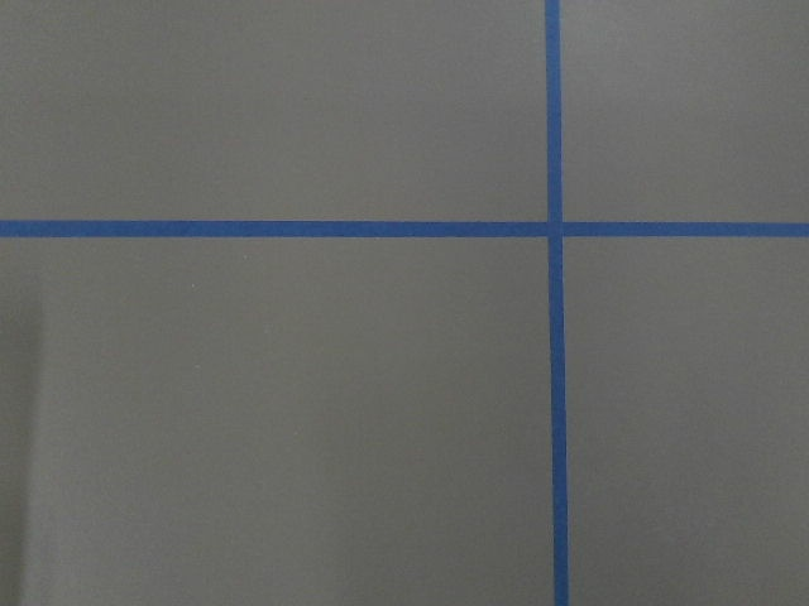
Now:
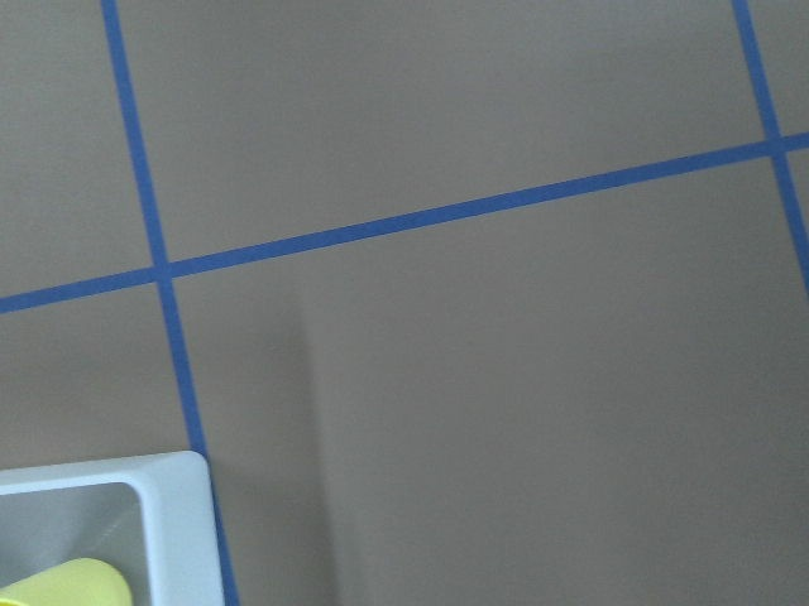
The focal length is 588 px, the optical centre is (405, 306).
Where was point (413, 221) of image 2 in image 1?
[184, 229]
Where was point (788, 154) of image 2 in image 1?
[564, 238]
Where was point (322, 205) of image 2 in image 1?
[87, 192]
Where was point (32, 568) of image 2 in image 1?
out of view
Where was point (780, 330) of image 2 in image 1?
[521, 403]
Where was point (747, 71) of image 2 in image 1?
[543, 152]
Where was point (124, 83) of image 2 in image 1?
out of view
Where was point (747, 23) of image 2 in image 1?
[553, 106]
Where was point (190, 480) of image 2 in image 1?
out of view
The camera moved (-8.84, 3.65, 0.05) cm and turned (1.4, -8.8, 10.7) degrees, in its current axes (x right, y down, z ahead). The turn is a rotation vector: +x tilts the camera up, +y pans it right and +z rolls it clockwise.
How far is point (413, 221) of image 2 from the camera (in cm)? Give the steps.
Match in image 1: (184, 229)
Lens distortion: small
Corrected for the turn = (184, 229) rotated by (-1.4, 8.8, -10.7) degrees = (274, 279)
Shift in x = 274 - 413 = -139 px
Pixels from centre = 274 - 405 = -131 px
Depth = (focal length × move right - pixels from centre × move ahead) / shift = (588 × (-8.84) - (-131) × 0.05) / (-139) = (-5197.92 - (-6.55)) / (-139) = -5191.37 / (-139) = 37.3 cm
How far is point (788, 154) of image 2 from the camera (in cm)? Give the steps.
Match in image 1: (564, 238)
Lens distortion: small
Corrected for the turn = (564, 238) rotated by (-1.4, 8.8, -10.7) degrees = (649, 211)
Shift in x = 649 - 788 = -139 px
Pixels from centre = 649 - 405 = 244 px
Depth = (focal length × move right - pixels from centre × move ahead) / shift = (588 × (-8.84) - 244 × 0.05) / (-139) = (-5197.92 - 12.2) / (-139) = -5210.12 / (-139) = 37.5 cm
